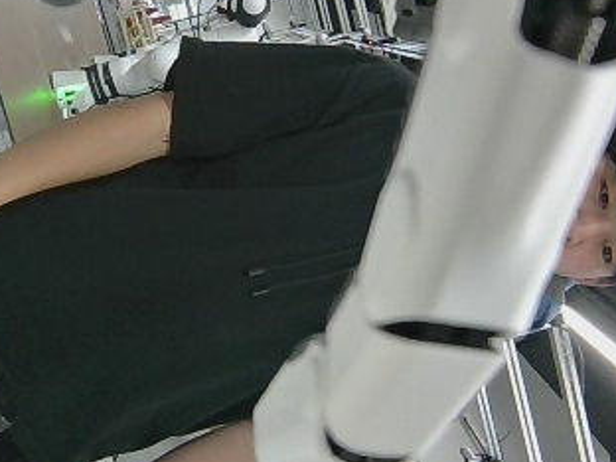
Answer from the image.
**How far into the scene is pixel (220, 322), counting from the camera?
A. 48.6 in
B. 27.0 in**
A

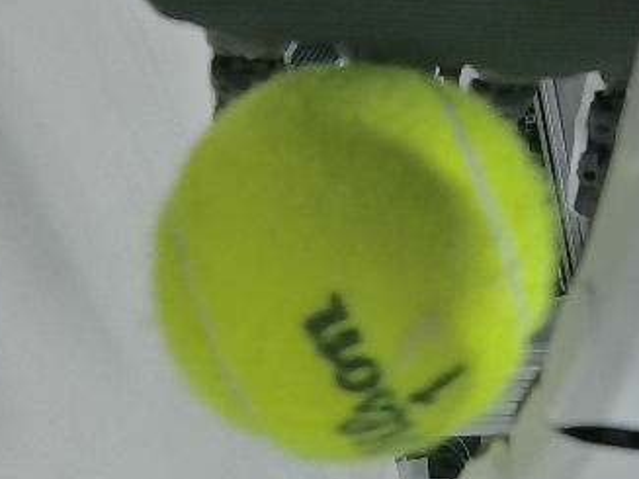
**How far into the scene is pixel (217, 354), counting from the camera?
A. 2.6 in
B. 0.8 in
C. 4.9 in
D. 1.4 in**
C

